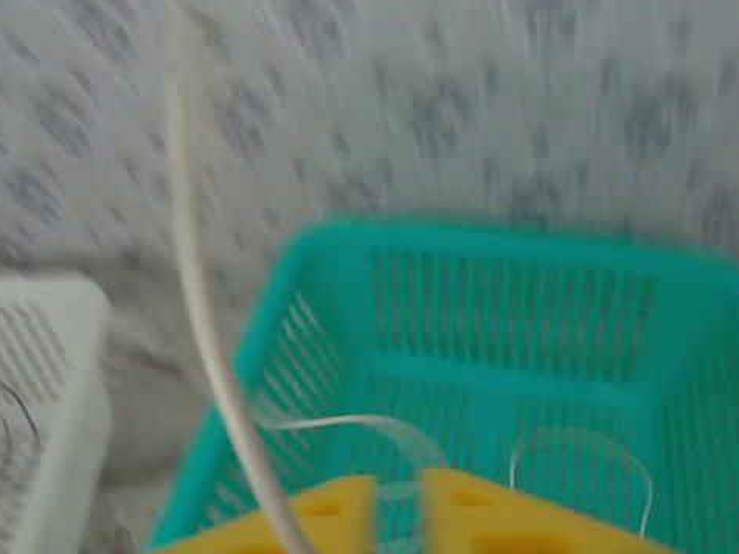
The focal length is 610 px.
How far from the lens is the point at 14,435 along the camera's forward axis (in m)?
0.411

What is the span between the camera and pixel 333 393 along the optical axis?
0.387 metres

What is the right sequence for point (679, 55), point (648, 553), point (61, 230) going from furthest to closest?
1. point (61, 230)
2. point (679, 55)
3. point (648, 553)

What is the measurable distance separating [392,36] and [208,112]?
4.73 inches

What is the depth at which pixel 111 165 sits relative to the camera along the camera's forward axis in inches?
15.78

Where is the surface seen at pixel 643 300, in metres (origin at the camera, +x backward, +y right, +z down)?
(-0.338, 0.155, 0.013)

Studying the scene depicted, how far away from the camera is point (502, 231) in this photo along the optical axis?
1.146 feet

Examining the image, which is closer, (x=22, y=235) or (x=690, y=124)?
(x=690, y=124)

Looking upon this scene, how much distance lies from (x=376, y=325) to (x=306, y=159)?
0.383ft

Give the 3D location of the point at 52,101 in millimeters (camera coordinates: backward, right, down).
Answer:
(-367, -191, -106)

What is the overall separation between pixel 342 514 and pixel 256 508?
0.833ft

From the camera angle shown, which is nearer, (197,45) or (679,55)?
(679,55)

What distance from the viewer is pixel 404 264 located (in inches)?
14.49

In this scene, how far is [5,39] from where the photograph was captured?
33.8 cm

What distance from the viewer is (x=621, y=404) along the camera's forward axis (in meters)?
0.376

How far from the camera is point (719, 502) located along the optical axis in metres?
0.281

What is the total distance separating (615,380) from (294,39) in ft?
0.914

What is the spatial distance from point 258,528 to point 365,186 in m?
0.319

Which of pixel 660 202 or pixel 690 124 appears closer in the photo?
pixel 690 124

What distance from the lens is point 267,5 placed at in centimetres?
29.9

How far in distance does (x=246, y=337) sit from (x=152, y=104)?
0.151m

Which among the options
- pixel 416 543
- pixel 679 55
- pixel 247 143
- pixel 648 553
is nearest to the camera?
pixel 648 553

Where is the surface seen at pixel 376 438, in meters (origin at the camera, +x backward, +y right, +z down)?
(-0.384, 0.005, 0.102)
